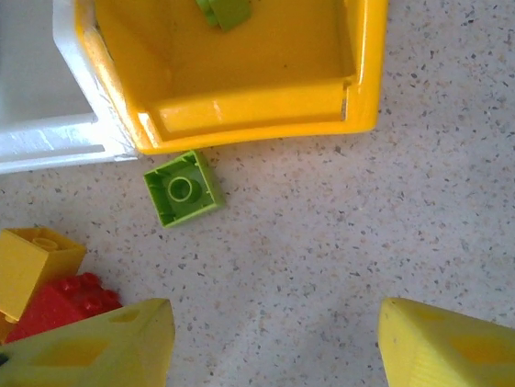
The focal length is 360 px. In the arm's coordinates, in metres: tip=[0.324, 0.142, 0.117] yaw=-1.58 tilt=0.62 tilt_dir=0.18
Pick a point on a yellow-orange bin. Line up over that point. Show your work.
Yellow-orange bin: at (251, 112)
Spot straight below the gripper: (300, 275)
Offset right in the image: about -0.020 m
Offset up in the image: about 0.079 m
Image right, in the arm's axes = (cos(yaw), sin(yaw)) = (cos(-1.58), sin(-1.58)) = (-0.009, -1.000)
Image up, in the arm's axes = (-sin(yaw), cos(yaw)) = (1.000, -0.009)
Move = offset right * image right + offset up * image up = -0.020 * (-0.009, -1.000) + 0.079 * (1.000, -0.009) = (0.079, 0.019) m
Goal = tip + move = (0.324, 0.142) + (0.079, 0.019) = (0.403, 0.161) m
Distance to move = sqrt(0.079^2 + 0.019^2) = 0.081 m
Lined up already (within 0.02 m)? 0.081 >= 0.02, so no
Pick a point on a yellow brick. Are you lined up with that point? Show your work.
Yellow brick: at (26, 267)
Spot straight below the gripper: (300, 275)
Offset right in the image: about -0.141 m
Offset up in the image: about 0.005 m
Image right, in the arm's axes = (cos(yaw), sin(yaw)) = (cos(-1.58), sin(-1.58)) = (-0.009, -1.000)
Image up, in the arm's axes = (-sin(yaw), cos(yaw)) = (1.000, -0.009)
Move = offset right * image right + offset up * image up = -0.141 * (-0.009, -1.000) + 0.005 * (1.000, -0.009) = (0.006, 0.141) m
Goal = tip + move = (0.324, 0.142) + (0.006, 0.141) = (0.330, 0.283) m
Distance to move = sqrt(0.006^2 + 0.141^2) = 0.141 m
Lined up (within 0.02 m)? 0.141 >= 0.02, so no
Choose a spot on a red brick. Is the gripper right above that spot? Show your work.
Red brick: at (62, 303)
Spot straight below the gripper: (300, 275)
Offset right in the image: about -0.119 m
Offset up in the image: about -0.012 m
Image right, in the arm's axes = (cos(yaw), sin(yaw)) = (cos(-1.58), sin(-1.58)) = (-0.009, -1.000)
Image up, in the arm's axes = (-sin(yaw), cos(yaw)) = (1.000, -0.009)
Move = offset right * image right + offset up * image up = -0.119 * (-0.009, -1.000) + (-0.012) * (1.000, -0.009) = (-0.011, 0.119) m
Goal = tip + move = (0.324, 0.142) + (-0.011, 0.119) = (0.313, 0.261) m
Distance to move = sqrt((-0.011)^2 + 0.119^2) = 0.120 m
Lined up (within 0.02 m)? 0.120 >= 0.02, so no
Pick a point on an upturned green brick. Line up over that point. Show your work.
Upturned green brick: at (184, 187)
Spot straight below the gripper: (300, 275)
Offset right in the image: about -0.060 m
Offset up in the image: about 0.046 m
Image right, in the arm's axes = (cos(yaw), sin(yaw)) = (cos(-1.58), sin(-1.58)) = (-0.009, -1.000)
Image up, in the arm's axes = (-sin(yaw), cos(yaw)) = (1.000, -0.009)
Move = offset right * image right + offset up * image up = -0.060 * (-0.009, -1.000) + 0.046 * (1.000, -0.009) = (0.047, 0.060) m
Goal = tip + move = (0.324, 0.142) + (0.047, 0.060) = (0.371, 0.202) m
Distance to move = sqrt(0.047^2 + 0.060^2) = 0.076 m
Lined up already (within 0.02 m)? 0.076 >= 0.02, so no
